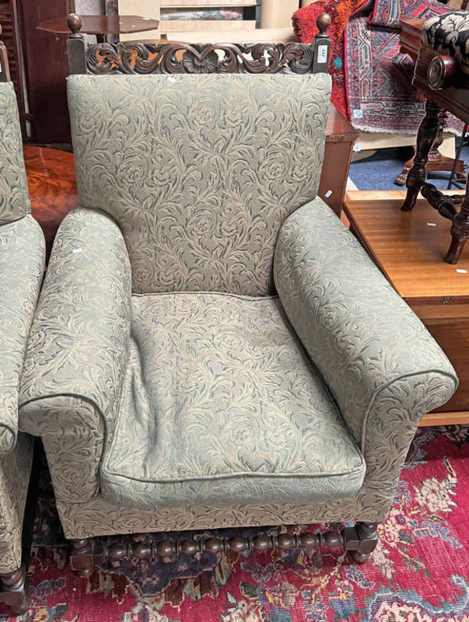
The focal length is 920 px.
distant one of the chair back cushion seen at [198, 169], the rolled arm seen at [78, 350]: the chair back cushion
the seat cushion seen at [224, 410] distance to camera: 185 centimetres
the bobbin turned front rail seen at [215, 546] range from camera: 195 centimetres
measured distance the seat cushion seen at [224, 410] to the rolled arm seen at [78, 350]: 33 centimetres
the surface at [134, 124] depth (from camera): 208 centimetres
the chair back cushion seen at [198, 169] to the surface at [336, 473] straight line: 79 centimetres
